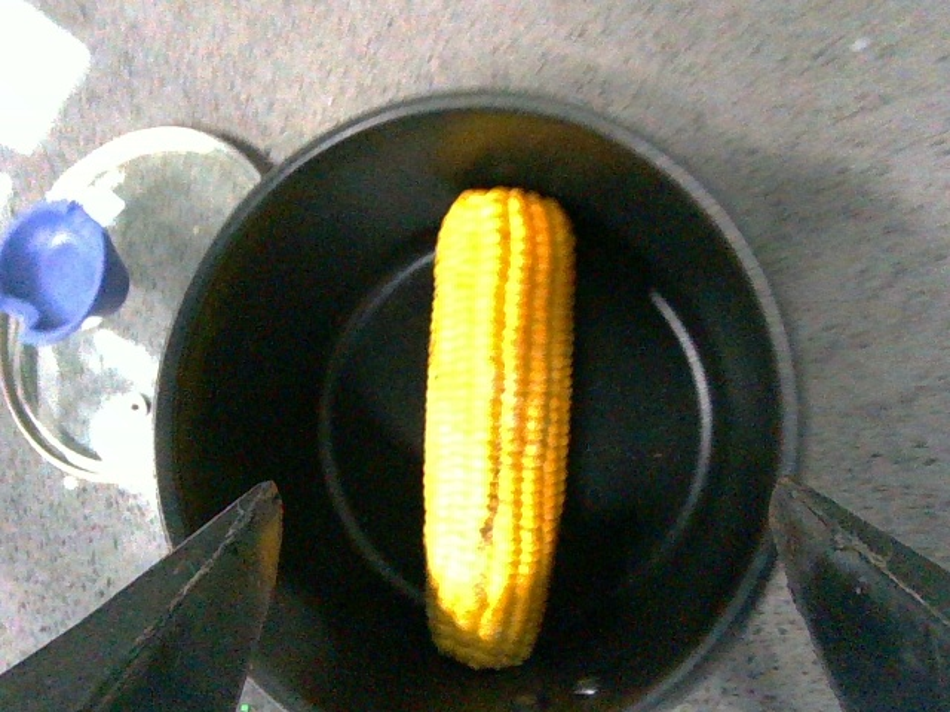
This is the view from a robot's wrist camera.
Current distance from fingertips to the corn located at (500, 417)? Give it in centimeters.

8.1

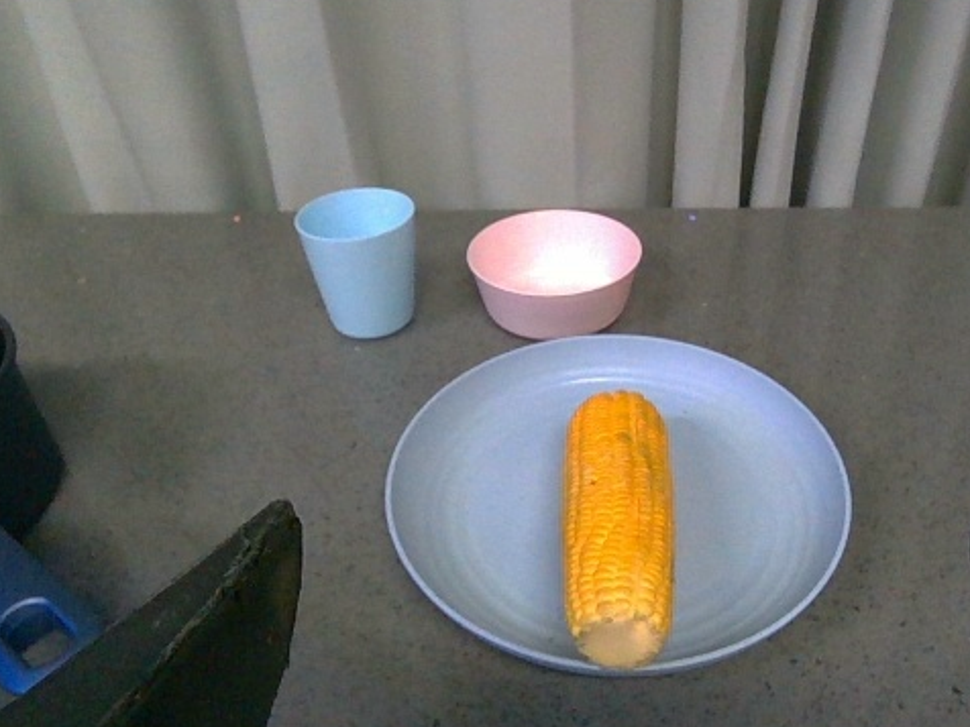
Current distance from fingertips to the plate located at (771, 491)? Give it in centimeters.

33.3

